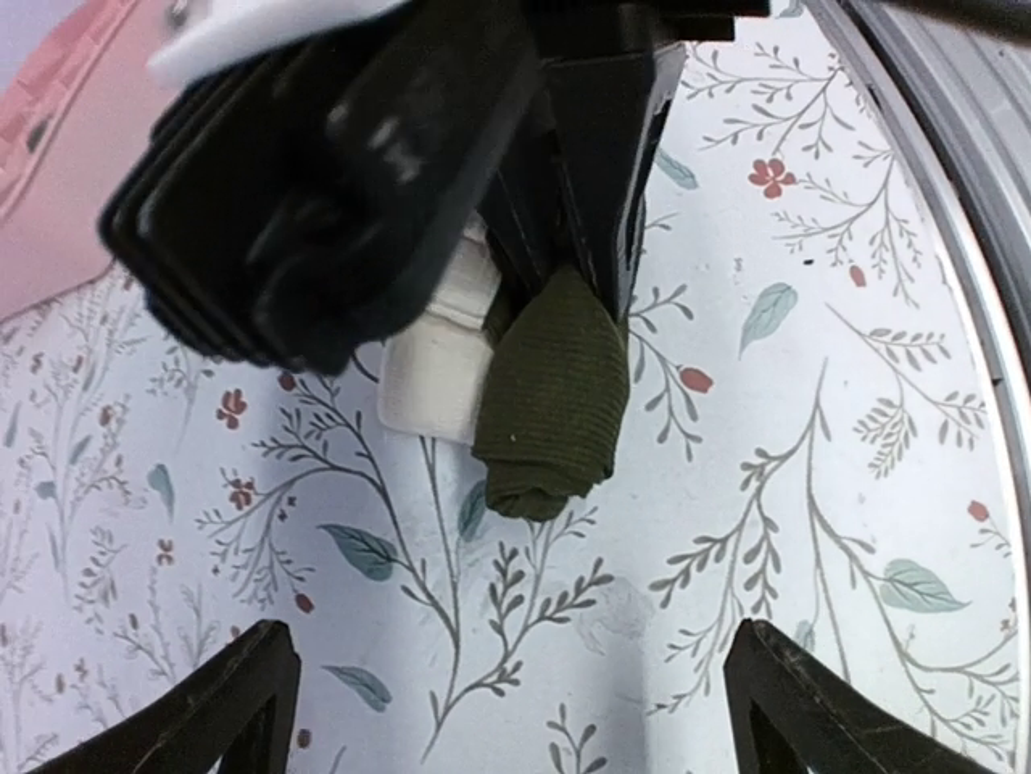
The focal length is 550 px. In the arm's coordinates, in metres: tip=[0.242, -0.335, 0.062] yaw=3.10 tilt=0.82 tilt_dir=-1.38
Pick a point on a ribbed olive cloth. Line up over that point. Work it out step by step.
Ribbed olive cloth: at (556, 387)
Spot straight below the gripper: (563, 626)
Offset right in the picture: about 0.006 m
Offset up in the picture: about 0.059 m
Picture right, in the arm's axes = (cos(yaw), sin(yaw)) = (cos(3.10), sin(3.10)) = (-0.999, 0.042)
Picture up, in the arm's axes = (-sin(yaw), cos(yaw)) = (-0.042, -0.999)
Move = offset right * picture right + offset up * picture up = 0.006 * (-0.999, 0.042) + 0.059 * (-0.042, -0.999) = (-0.008, -0.059) m
Goal = tip + move = (0.242, -0.335) + (-0.008, -0.059) = (0.234, -0.394) m
Length of the move = sqrt((-0.008)^2 + (-0.059)^2) = 0.060 m
Lined up already (within 0.02 m)? 0.060 >= 0.02, so no
